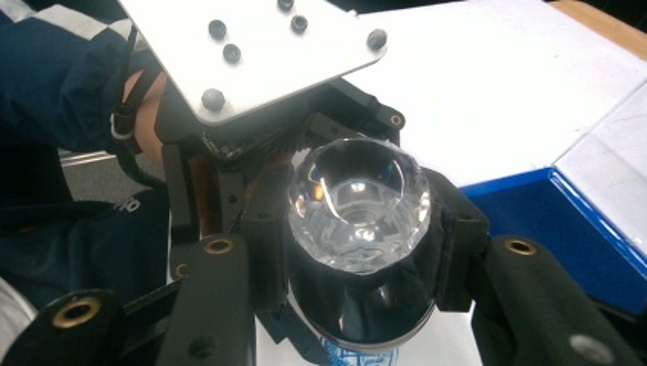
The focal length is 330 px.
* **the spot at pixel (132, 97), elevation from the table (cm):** 9.0
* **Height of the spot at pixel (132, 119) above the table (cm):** 7.9
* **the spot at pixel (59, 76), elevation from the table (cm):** 8.6
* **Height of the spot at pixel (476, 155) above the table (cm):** 0.0
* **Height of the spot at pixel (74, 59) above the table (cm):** 9.4
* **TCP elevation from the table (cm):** 10.3
